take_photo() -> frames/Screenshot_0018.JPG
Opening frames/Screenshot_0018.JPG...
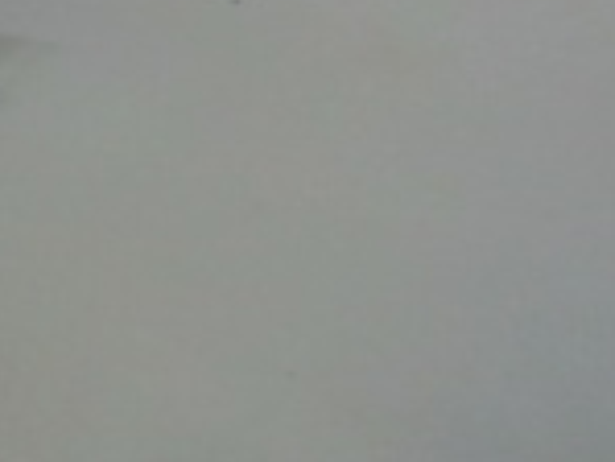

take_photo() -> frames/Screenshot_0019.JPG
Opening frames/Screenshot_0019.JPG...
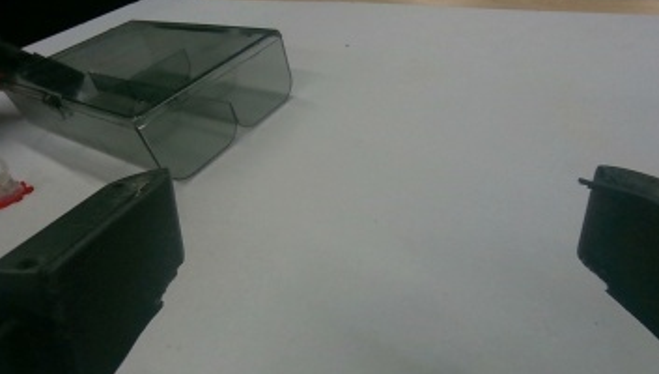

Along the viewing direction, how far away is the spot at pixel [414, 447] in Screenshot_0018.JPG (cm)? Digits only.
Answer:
18.1
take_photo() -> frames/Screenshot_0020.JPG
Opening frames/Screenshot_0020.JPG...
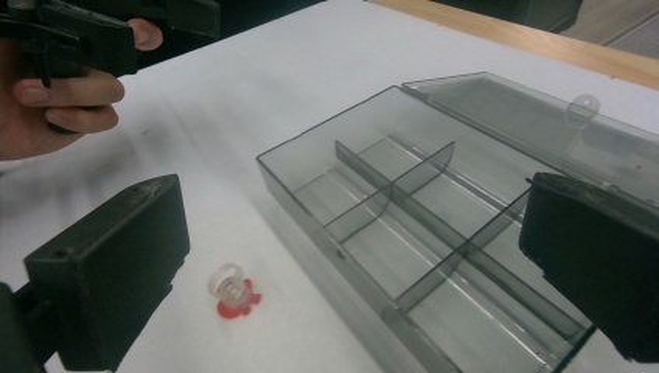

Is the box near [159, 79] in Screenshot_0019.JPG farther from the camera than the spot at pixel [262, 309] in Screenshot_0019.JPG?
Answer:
Yep.
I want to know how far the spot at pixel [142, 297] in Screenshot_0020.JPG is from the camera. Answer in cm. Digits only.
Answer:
6.4
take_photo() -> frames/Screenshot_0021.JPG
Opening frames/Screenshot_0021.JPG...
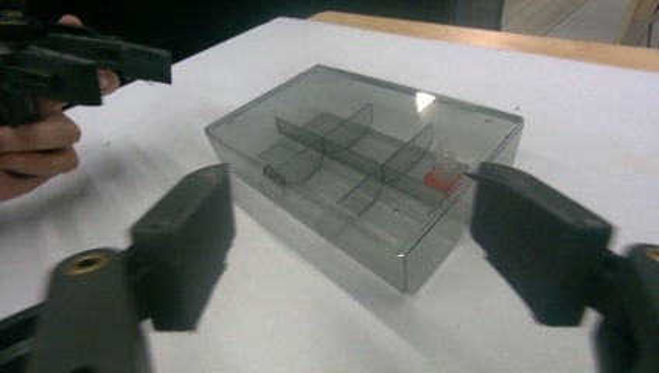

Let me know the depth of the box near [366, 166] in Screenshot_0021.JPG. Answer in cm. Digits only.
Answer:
23.5
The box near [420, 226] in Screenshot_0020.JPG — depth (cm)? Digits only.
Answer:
21.7
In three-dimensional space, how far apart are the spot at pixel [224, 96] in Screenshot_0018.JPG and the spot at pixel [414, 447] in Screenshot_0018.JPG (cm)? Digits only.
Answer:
17.1
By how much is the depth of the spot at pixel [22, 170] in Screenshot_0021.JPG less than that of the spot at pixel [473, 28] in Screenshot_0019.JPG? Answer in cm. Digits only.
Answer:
8.5
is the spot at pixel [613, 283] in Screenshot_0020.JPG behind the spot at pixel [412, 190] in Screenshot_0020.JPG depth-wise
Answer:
Nope.
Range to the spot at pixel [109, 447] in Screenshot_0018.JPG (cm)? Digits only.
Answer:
19.1
